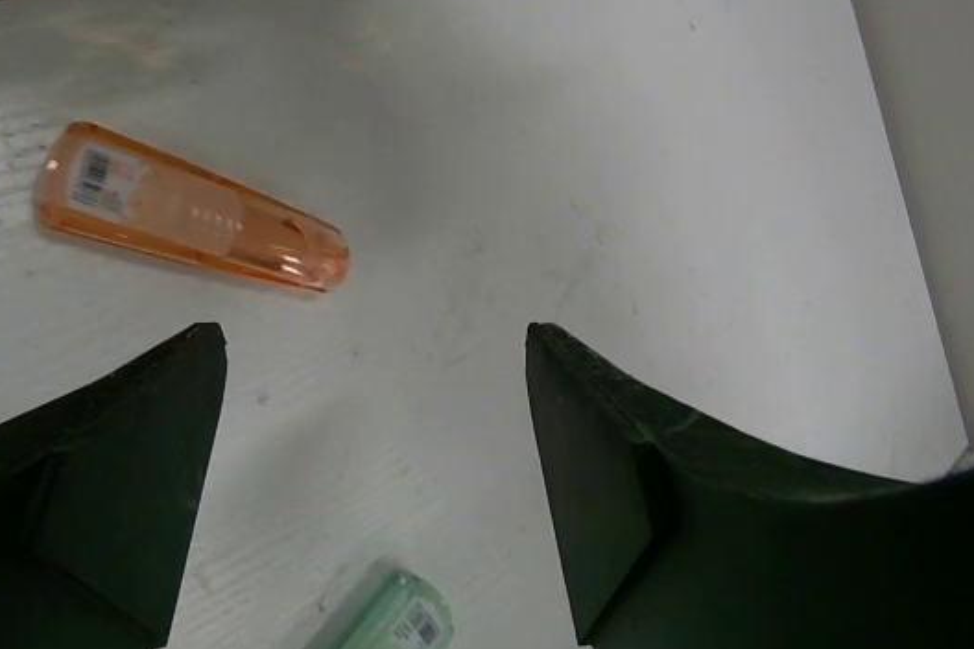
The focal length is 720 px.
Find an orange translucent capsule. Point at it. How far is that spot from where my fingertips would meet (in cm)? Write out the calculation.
Where the fingertips would meet: at (369, 337), depth ≈ 14.9 cm
Orange translucent capsule: at (107, 188), depth ≈ 17.3 cm
Forward = object depth - fingertip depth = 17.3 - 14.9 = 2.4 cm
Right of the fingertips ≈ -6.4 cm
Down from the fingertips ≈ -3.3 cm
Distance = sqrt(forward^2 + right^2 + down^2) = sqrt(2.4^2 + (-6.4)^2 + (-3.3)^2) = 7.6 cm
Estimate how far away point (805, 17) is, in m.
0.406
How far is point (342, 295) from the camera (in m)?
0.222
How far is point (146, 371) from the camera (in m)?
0.113
